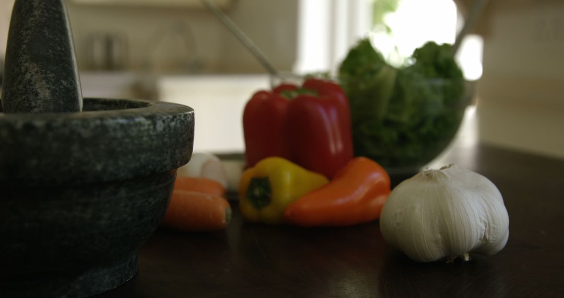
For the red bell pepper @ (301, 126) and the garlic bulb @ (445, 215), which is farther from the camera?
The red bell pepper, it's more distant.
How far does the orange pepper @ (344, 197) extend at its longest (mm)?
79 millimeters end to end.
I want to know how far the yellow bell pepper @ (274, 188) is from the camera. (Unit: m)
The yellow bell pepper @ (274, 188) sits about 0.64 meters away.
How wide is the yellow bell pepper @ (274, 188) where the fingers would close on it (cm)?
About 5 centimeters, judging by the image.
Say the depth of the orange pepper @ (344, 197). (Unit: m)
It's roughly 0.62 meters from the lens.
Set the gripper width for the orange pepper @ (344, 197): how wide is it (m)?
Just about 0.04 meters.
